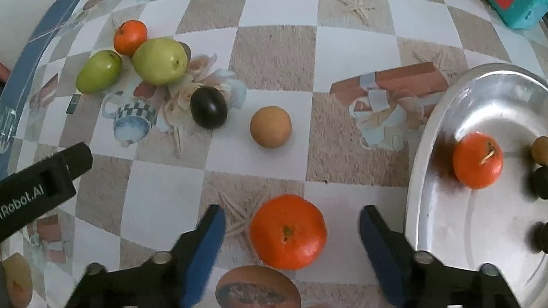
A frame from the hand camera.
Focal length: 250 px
Across, is the tangerine at (x=287, y=231) bigger than 8 centimeters?
no
Let me check the distance from the silver tray at (x=467, y=227) to the tangerine at (x=287, y=231). No need to be exact.
12 centimeters
How far is the tangerine at (x=287, y=231) from me, looking through this camera? No need to be exact.
11 centimeters
